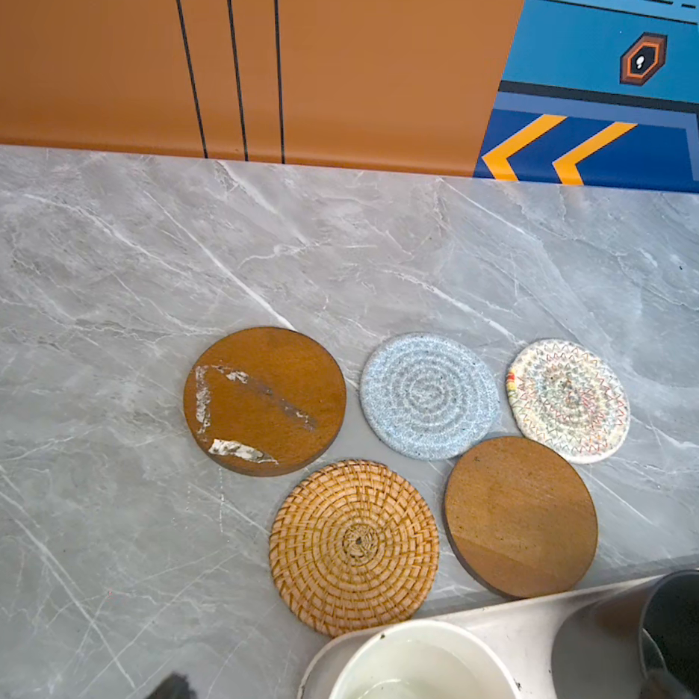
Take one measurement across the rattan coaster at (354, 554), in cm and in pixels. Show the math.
Real size ≈ 10.8 cm
Edge pixels: (270, 565), (436, 525)
Size in pixels = √((436 - 270)² + (565 - 525)²) = 171 px
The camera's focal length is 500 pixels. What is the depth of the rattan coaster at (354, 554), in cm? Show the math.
Distance = focal length · real size / size in pixels = 500 · 10.8 / 171 = 31.6 cm
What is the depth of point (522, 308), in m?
0.45
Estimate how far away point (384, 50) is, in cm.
43.8
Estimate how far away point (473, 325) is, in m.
0.43
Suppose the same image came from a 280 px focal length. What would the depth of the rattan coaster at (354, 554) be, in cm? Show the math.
Distance = focal length · real size / size in pixels = 280 · 10.8 / 171 = 17.7 cm
